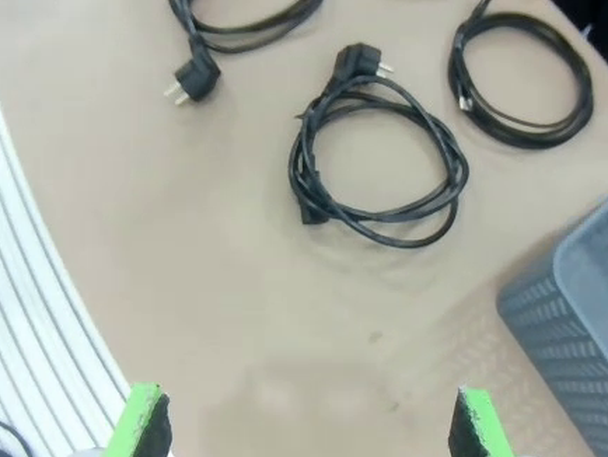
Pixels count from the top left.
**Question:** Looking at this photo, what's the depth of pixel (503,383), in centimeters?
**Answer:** 39.3 centimeters.

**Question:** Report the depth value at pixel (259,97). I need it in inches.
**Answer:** 18.4 inches.

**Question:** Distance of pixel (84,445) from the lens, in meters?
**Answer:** 0.503 meters.

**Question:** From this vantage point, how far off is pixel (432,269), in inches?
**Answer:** 16.6 inches.

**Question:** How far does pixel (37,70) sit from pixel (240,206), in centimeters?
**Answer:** 28.1 centimeters.

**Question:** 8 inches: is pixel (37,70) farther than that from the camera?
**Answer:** Yes.

